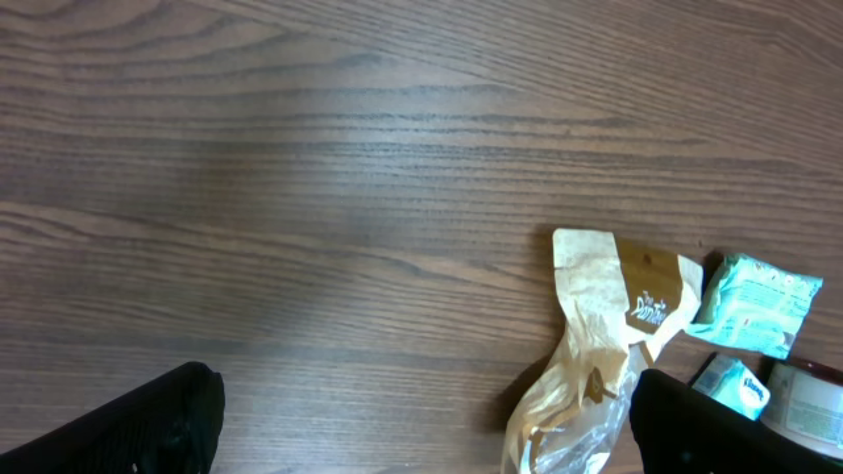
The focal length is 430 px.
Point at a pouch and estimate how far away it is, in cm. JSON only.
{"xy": [613, 316], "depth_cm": 27.4}
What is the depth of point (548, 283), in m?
0.319
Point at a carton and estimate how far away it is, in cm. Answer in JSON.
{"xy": [731, 383], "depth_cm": 35.1}
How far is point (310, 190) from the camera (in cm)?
26.5
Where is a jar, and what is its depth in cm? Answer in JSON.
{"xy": [810, 400], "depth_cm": 34.6}
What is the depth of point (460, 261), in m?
0.299
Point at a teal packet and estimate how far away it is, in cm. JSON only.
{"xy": [758, 302], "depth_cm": 33.9}
